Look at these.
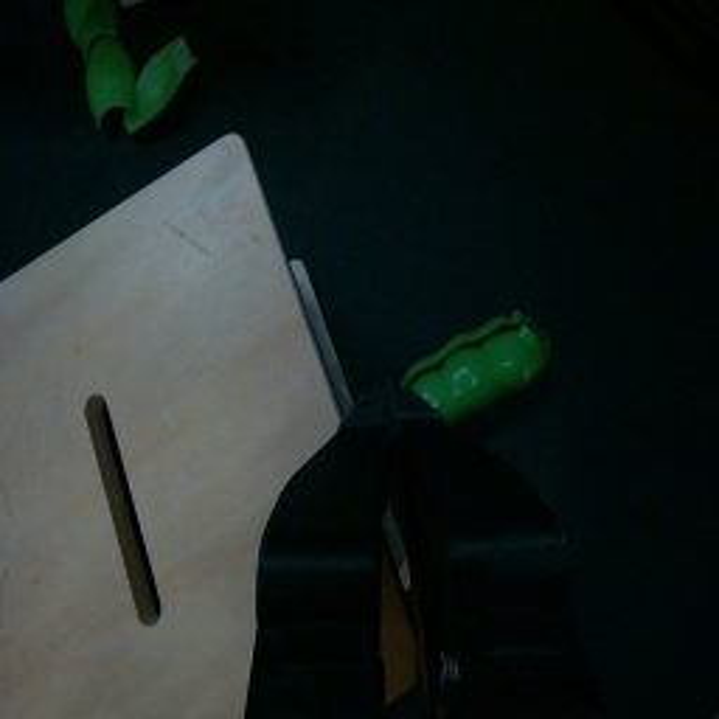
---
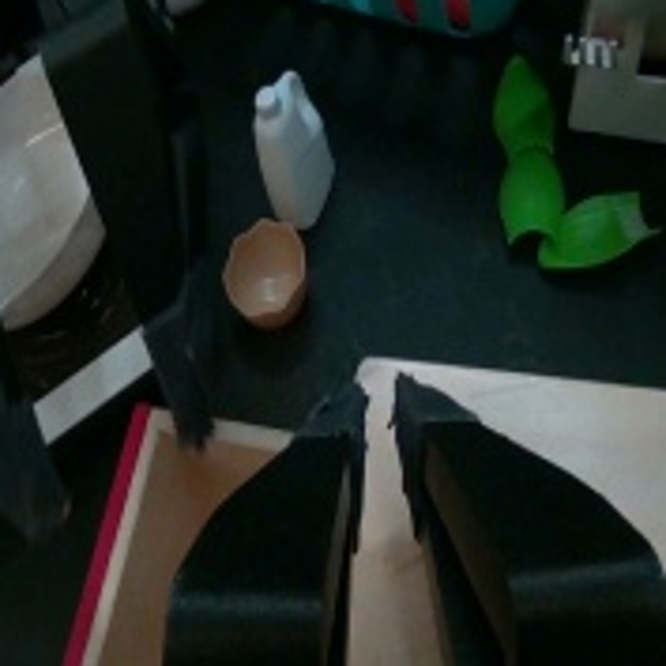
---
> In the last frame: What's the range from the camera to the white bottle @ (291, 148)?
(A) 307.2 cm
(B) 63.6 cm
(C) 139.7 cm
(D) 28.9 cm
(D)
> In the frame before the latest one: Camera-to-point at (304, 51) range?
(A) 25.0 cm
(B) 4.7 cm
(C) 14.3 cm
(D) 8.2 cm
(A)
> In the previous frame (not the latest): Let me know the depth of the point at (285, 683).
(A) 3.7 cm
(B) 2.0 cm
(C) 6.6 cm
(C)
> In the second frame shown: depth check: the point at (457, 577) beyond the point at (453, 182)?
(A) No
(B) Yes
(A)
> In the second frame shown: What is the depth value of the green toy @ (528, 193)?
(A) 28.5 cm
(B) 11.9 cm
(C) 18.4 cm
(A)
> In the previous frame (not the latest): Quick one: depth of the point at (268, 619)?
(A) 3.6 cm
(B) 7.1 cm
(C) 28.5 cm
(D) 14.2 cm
(B)
